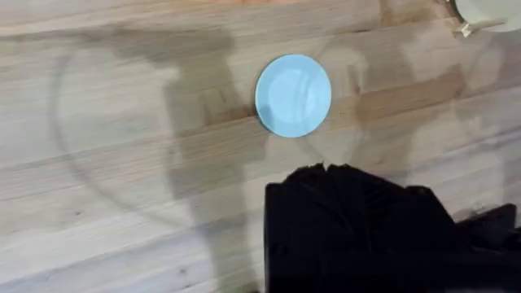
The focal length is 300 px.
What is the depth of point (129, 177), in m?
0.380
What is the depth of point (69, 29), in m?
0.330
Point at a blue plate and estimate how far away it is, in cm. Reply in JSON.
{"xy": [294, 85], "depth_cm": 41.5}
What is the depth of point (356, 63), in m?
0.442
